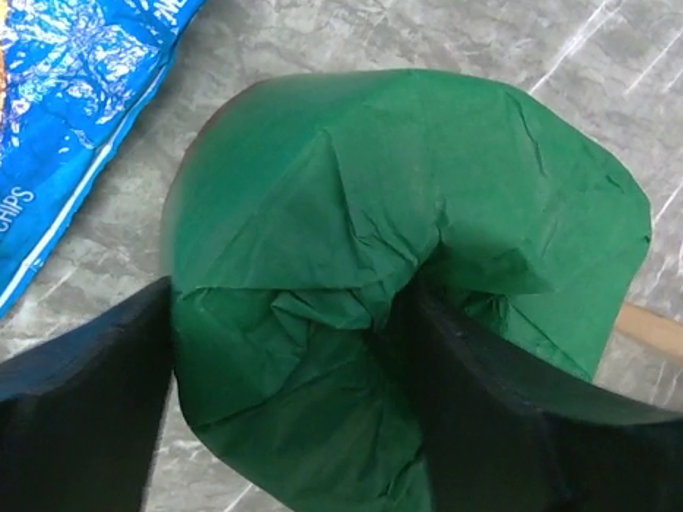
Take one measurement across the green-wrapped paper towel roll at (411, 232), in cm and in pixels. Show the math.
Real size ≈ 10.1 cm
Opposite edges: (243, 474), (512, 88)
Apparent size = √((512 - 243)² + (474 - 88)²) = 470 px
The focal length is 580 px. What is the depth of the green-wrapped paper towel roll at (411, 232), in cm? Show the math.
Depth = focal length · real size / apparent size = 580 · 10.1 / 470 = 12.5 cm
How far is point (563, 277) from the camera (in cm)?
13.3
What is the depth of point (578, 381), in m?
0.082
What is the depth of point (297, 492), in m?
0.126
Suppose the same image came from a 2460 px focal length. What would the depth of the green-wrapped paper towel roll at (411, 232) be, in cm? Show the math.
Depth = focal length · real size / apparent size = 2460 · 10.1 / 470 = 52.9 cm
